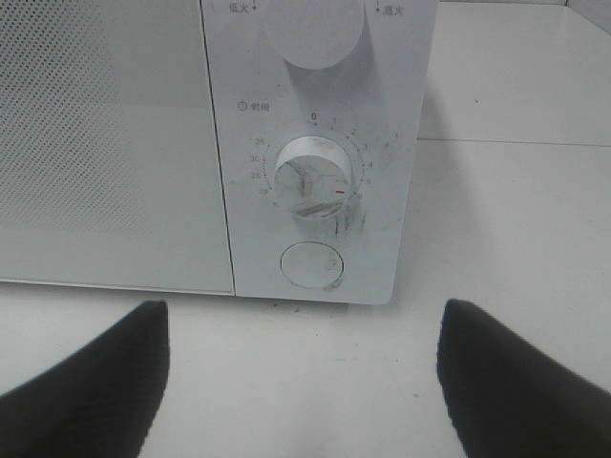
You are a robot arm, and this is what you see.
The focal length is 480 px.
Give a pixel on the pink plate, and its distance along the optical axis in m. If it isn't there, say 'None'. None
Point to a round button, then give the depth in m. If it isn't there, say 'None'. (311, 266), 0.27 m
At which pixel can you see the timer knob, and how far away, in m? If it isn't there, say 'None'. (315, 177), 0.22 m
